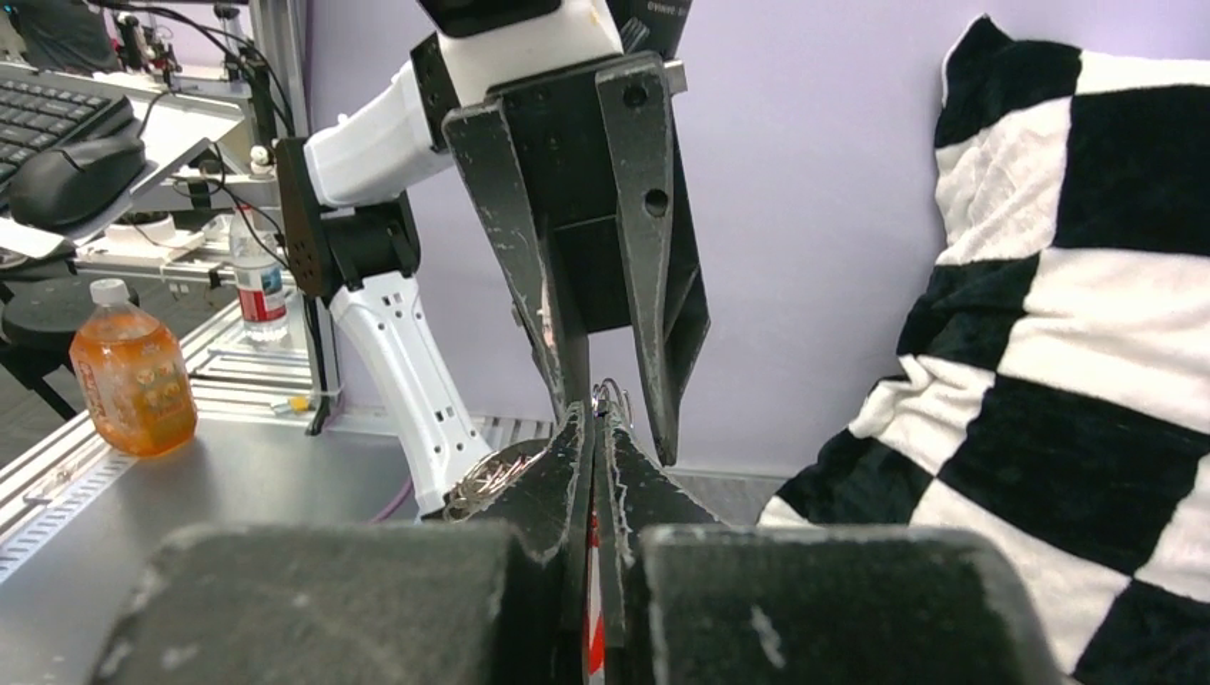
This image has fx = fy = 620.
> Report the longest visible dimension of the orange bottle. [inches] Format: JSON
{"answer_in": 8.0}
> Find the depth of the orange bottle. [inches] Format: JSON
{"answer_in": 25.5}
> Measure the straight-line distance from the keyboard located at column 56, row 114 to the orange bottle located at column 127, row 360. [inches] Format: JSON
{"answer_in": 10.0}
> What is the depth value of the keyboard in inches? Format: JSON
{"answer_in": 20.0}
